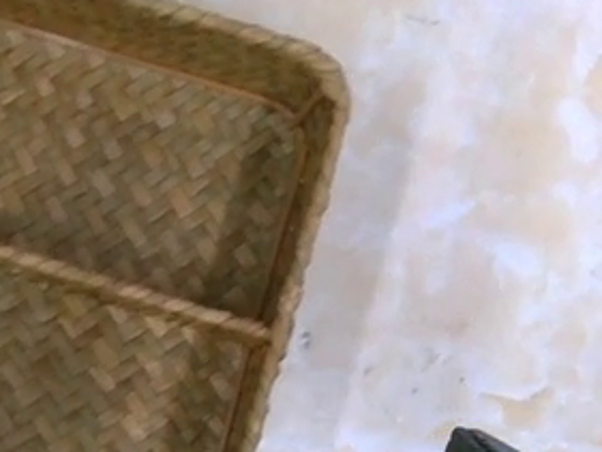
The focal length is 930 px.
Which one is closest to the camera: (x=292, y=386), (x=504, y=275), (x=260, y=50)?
(x=260, y=50)

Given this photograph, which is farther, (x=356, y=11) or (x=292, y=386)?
(x=356, y=11)

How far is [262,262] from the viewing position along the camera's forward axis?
339 millimetres

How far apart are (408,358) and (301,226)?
0.091m

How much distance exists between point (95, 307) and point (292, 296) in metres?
0.085

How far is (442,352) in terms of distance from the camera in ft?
1.155

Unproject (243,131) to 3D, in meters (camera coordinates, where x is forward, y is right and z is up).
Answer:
(0.344, -0.022, 0.034)

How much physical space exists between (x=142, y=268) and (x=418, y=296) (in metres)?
0.104

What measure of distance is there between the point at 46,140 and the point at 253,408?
12.7 centimetres

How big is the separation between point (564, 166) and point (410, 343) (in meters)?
0.092

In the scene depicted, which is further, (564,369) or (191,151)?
(564,369)

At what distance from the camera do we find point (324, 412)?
1.114 feet

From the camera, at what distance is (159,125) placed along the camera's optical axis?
1.110ft

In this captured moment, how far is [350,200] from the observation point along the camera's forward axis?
35.2 centimetres

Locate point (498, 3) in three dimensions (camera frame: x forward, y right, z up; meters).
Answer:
(0.375, 0.074, 0.084)

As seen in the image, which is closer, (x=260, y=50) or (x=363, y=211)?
(x=260, y=50)

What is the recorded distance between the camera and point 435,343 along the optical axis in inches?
13.86

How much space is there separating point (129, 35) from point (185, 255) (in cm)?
7.9

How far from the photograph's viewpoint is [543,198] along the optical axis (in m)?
0.369

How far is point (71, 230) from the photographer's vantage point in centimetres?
32.6

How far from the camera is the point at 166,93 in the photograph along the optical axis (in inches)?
13.38

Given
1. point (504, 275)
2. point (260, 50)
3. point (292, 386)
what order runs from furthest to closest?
point (504, 275) > point (292, 386) > point (260, 50)

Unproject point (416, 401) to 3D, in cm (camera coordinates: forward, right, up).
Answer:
(34.8, 4.2, -6.6)
